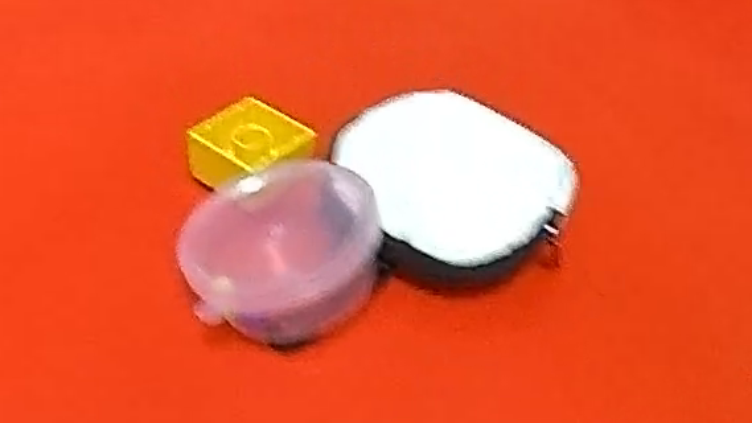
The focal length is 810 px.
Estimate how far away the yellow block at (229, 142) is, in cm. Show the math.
Actual span ≈ 4.1 cm
Edges: (186, 157), (295, 120)
Span in the image = √((295 - 186)² + (157 - 120)²) = 115 px
Depth = focal length · actual span / span in the image = 810 · 4.1 / 115 = 28.9 cm
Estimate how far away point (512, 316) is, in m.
0.263
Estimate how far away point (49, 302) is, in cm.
24.3
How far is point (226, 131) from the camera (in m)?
0.282
